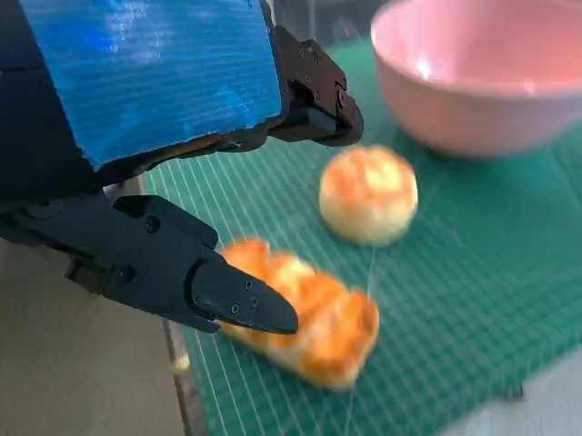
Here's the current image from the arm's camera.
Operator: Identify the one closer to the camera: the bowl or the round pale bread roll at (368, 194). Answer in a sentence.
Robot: The round pale bread roll is closest.
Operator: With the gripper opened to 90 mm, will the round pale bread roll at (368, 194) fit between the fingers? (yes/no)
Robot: yes
